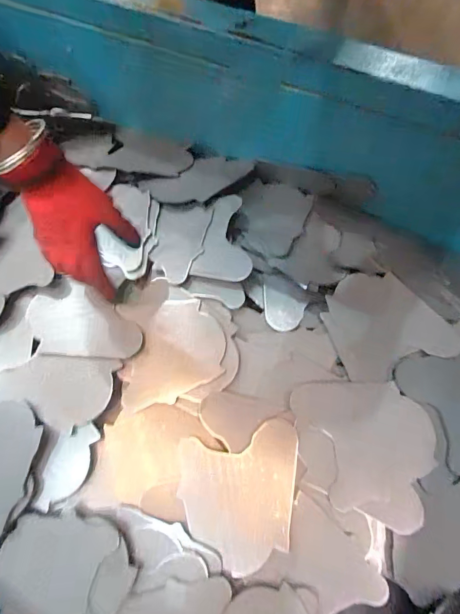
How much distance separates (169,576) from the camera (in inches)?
14.67

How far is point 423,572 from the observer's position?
376 mm

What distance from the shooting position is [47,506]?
1.328 feet

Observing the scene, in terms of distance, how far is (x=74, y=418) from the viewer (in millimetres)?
426

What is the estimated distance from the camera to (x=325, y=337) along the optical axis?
1.511ft

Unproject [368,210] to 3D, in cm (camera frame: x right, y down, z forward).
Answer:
(19.6, -13.6, 54.6)

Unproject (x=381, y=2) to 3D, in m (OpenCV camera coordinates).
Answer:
(0.318, -0.638, 0.809)

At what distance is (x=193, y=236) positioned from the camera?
50.5 centimetres

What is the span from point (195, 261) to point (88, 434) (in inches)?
9.32

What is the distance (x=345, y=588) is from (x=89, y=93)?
71.4cm

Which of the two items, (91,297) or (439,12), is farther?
(439,12)

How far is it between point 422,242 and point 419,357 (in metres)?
0.175

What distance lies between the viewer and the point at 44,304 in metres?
0.480

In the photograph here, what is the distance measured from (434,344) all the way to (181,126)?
1.575ft

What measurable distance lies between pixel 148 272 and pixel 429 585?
445mm

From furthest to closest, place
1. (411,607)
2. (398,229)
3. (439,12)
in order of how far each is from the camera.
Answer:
(439,12), (398,229), (411,607)

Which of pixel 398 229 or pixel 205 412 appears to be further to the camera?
pixel 398 229

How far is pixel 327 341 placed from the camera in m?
0.458

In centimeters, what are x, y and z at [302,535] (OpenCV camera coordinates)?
(7.1, 22.5, 38.1)

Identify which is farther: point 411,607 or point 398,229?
point 398,229

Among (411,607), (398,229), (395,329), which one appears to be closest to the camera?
(411,607)

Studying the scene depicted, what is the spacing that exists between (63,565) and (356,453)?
316mm

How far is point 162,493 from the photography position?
1.338 ft
